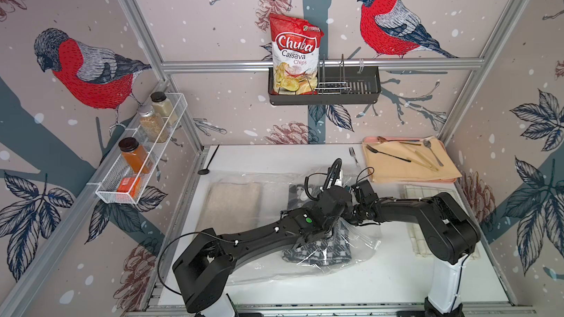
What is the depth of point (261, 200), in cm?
103.2
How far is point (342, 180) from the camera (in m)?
0.728
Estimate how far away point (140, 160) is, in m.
0.697
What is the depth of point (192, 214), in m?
1.010
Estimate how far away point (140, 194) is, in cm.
68.8
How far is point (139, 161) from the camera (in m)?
0.695
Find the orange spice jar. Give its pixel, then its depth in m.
(135, 157), 0.682 m
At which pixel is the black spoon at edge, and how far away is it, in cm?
(205, 171), 114.1 cm
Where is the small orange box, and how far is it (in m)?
(133, 183), 0.652 m
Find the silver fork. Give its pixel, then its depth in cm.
(352, 152), 120.5 cm
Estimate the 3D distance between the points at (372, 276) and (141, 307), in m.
0.771
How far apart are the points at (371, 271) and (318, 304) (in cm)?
20.4
